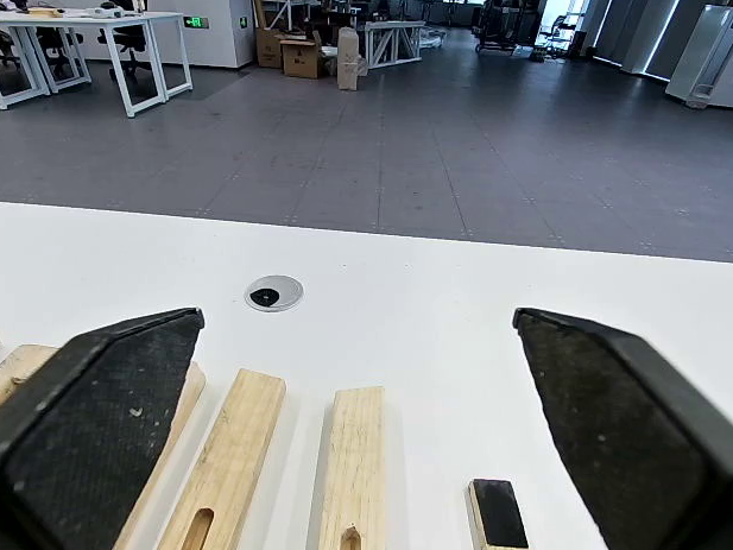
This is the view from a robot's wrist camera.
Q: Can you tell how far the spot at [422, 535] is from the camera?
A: The camera sees the spot at [422, 535] at a depth of 202 mm.
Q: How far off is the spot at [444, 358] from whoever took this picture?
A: In this image, the depth of the spot at [444, 358] is roughly 313 mm.
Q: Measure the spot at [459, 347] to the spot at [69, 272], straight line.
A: Taking depth into account, the spot at [459, 347] and the spot at [69, 272] are 400 mm apart.
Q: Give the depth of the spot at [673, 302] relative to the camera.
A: The camera sees the spot at [673, 302] at a depth of 396 mm.
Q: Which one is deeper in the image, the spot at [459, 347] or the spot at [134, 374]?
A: Of the pair the spot at [134, 374] and the spot at [459, 347], the one farther out is the spot at [459, 347].
